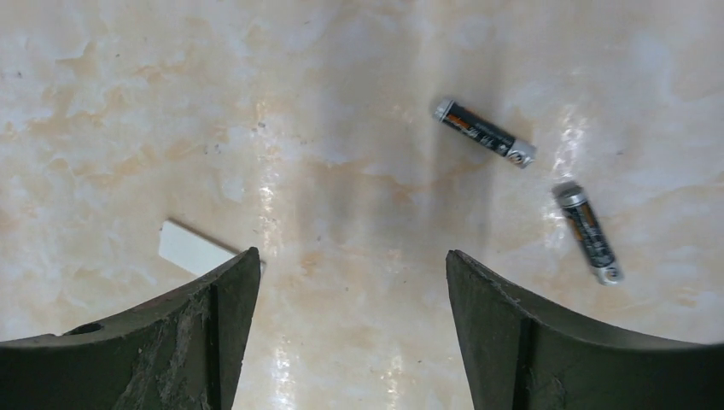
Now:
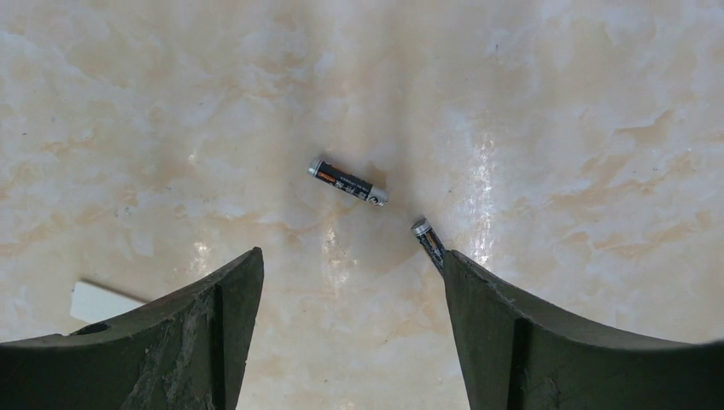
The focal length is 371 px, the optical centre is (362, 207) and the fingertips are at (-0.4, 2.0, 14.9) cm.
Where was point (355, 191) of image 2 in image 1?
[493, 143]
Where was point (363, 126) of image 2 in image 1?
[511, 58]
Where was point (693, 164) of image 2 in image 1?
out of view
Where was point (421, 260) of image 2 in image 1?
[563, 238]
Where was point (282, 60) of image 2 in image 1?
out of view
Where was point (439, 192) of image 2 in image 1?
[603, 153]
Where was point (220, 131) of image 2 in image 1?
[328, 58]
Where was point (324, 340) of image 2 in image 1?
[424, 317]
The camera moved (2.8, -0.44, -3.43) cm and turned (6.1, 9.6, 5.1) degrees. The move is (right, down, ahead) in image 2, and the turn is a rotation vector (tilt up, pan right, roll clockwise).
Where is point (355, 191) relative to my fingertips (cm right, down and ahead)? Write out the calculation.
Match in image 1: (493, 143)
Lens distortion: small
Without the rotation = (493, 143) rotated by (-6.1, -9.6, -5.1) degrees = (421, 177)
Shift in x = 421 - 355 = 66 px
Pixels from centre = 421 - 362 = 59 px
Depth = (focal length · move right - pixels from centre · move ahead) / shift = (371 · 2.8 - 59 · (-3.43)) / 66 = (1038.8 - (-202.37)) / 66 = 1241.17 / 66 = 18.8 cm
Right of the camera = (x - centre x) · depth / focal length = (355 - 362) · 18.8 / 371 = -0.4 cm
Down from the camera = (y - centre y) · depth / focal length = (191 - 207) · 18.8 / 371 = -0.8 cm
Offset = (right, down, depth) - fingertips = (-0.4, -0.8, 18.8) - (-0.4, 2.0, 14.9) = (0.0, -2.8, 3.9) cm
Would the fingertips close on that exact spot? no
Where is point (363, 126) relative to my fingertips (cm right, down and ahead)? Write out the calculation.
Match in image 1: (511, 58)
Lens distortion: small
Without the rotation = (511, 58) rotated by (-6.1, -9.6, -5.1) degrees = (428, 99)
Shift in x = 428 - 363 = 65 px
Pixels from centre = 428 - 362 = 66 px
Depth = (focal length · move right - pixels from centre · move ahead) / shift = (371 · 2.8 - 66 · (-3.43)) / 65 = (1038.8 - (-226.38)) / 65 = 1265.18 / 65 = 19.5 cm
Right of the camera = (x - centre x) · depth / focal length = (363 - 362) · 19.5 / 371 = 0.1 cm
Down from the camera = (y - centre y) · depth / focal length = (126 - 207) · 19.5 / 371 = -4.3 cm
Offset = (right, down, depth) - fingertips = (0.1, -4.3, 19.5) - (-0.4, 2.0, 14.9) = (0.5, -6.3, 4.6) cm
Would the fingertips close on that exact spot? no
